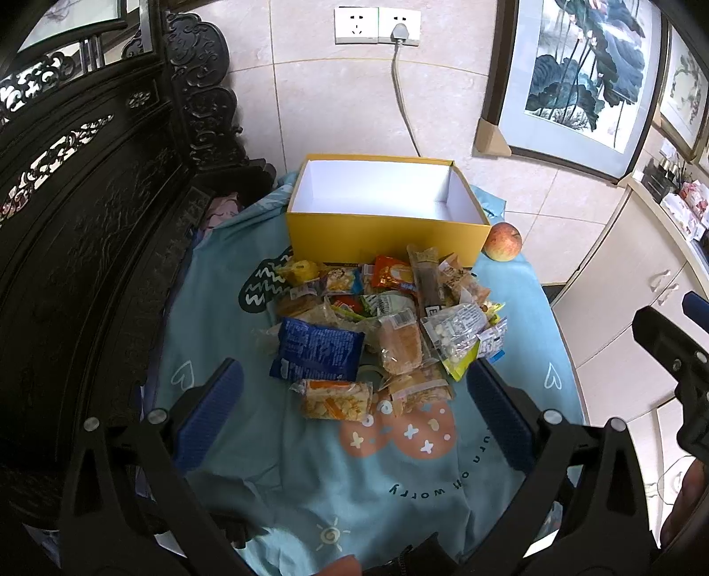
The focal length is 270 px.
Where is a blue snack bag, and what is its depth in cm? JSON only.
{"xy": [318, 352], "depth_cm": 33.0}
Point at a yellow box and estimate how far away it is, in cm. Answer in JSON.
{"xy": [397, 204], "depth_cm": 60.4}
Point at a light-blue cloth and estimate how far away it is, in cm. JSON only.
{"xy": [321, 500], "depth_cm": 24.6}
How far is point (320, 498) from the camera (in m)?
0.249
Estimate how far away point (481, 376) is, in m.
0.096
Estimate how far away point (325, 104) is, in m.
0.504
